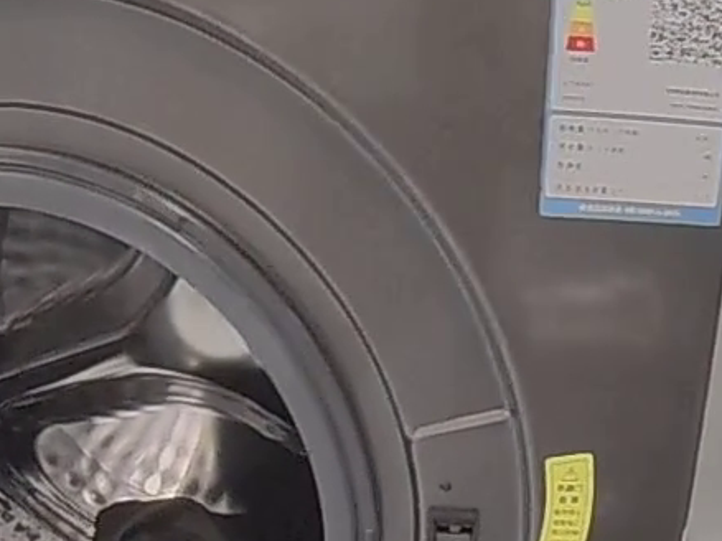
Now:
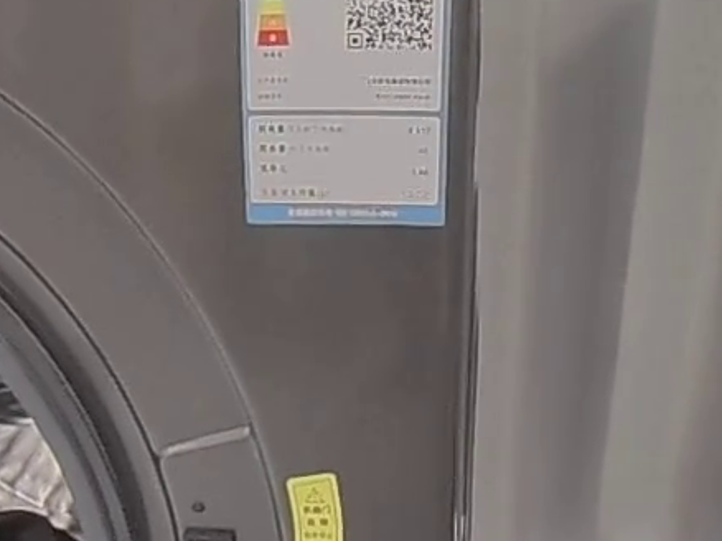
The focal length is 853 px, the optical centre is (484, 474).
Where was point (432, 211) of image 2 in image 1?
[710, 212]
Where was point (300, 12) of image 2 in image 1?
[607, 22]
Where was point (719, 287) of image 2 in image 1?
out of view
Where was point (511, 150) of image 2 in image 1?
hidden
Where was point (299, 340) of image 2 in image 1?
[574, 328]
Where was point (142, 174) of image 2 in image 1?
[438, 163]
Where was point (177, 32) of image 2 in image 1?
[486, 30]
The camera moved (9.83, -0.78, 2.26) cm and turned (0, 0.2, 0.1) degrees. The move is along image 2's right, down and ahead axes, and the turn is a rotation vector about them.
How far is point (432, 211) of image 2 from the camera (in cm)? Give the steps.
Same point in image 1: (710, 212)
Lens distortion: too large to triangulate
Estimated depth ~ 27.6 cm
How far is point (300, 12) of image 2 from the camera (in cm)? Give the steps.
Same point in image 1: (607, 22)
Lens distortion: too large to triangulate
Estimated depth ~ 24.6 cm
